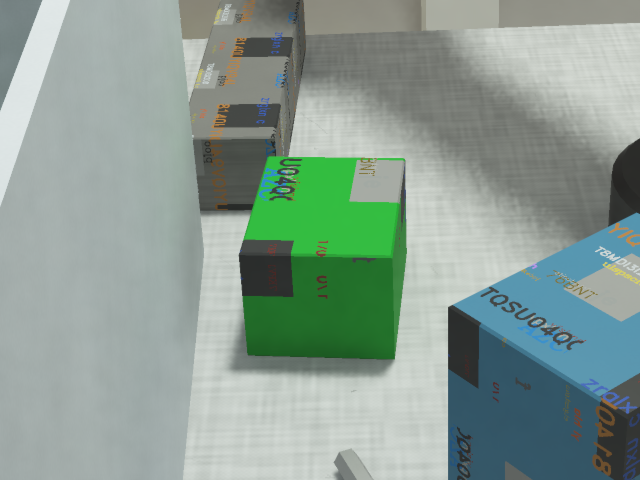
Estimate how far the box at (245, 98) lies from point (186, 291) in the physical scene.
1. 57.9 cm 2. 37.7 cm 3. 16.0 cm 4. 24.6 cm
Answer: 3
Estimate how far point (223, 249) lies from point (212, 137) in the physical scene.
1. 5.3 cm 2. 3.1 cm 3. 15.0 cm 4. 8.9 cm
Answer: 1
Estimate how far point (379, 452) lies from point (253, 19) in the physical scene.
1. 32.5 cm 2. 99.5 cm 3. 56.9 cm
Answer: 1
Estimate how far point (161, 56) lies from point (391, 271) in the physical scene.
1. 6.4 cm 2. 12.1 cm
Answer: 2
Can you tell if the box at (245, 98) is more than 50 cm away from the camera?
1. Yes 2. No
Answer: 1
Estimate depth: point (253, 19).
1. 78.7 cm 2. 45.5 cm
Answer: 1
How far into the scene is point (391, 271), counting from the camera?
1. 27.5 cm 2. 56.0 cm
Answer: 2
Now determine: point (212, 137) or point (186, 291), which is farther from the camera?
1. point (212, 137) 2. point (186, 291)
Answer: 1
